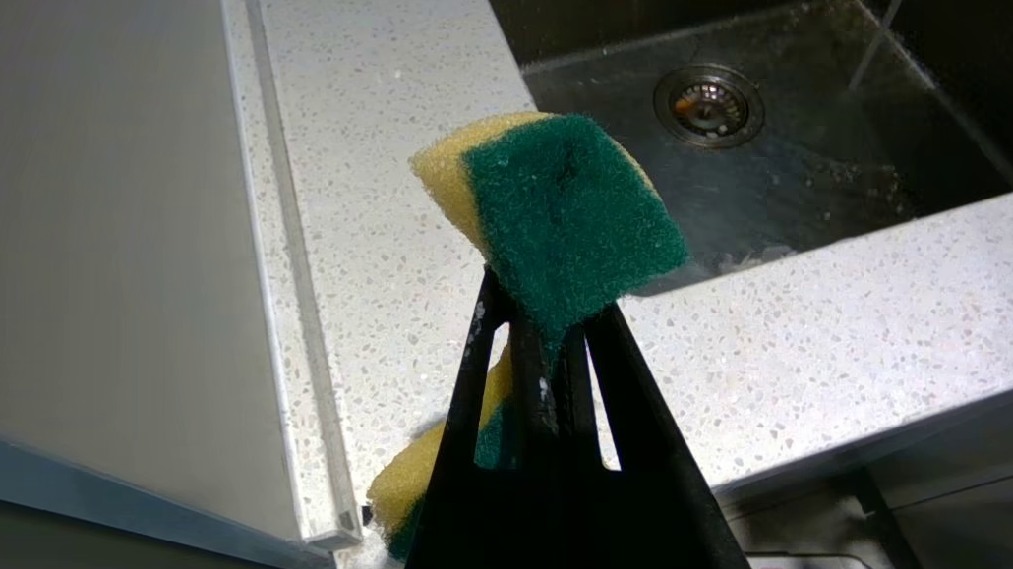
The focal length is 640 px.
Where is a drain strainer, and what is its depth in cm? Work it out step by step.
Position in the image: (708, 105)
Edge pixels: (654, 106), (762, 106)
Size in the image = 762 - 654 = 108 px
Actual size: about 11.4 cm
Distance from the camera = focal length * actual size / size in the image = 640 * 11.4 / 108 = 67.6 cm
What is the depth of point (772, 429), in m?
0.296
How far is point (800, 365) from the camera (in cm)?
30.9
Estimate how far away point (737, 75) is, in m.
0.686
